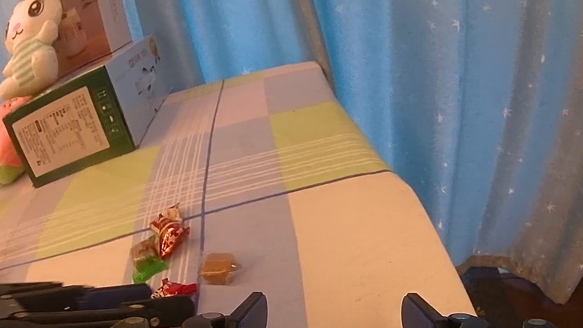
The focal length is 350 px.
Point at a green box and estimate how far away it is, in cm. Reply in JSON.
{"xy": [73, 126], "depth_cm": 36.4}
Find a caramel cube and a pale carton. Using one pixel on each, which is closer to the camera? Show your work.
Caramel cube: pixel (218, 268), depth ≈ 23.0 cm
Pale carton: pixel (96, 4), depth ≈ 37.5 cm
Compare the depths: 23.0 < 37.5
Closer: caramel cube
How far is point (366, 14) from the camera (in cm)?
59.4
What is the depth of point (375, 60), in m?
0.66
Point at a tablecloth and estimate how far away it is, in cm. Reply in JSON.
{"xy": [358, 220], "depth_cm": 26.2}
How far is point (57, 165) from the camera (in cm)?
38.5
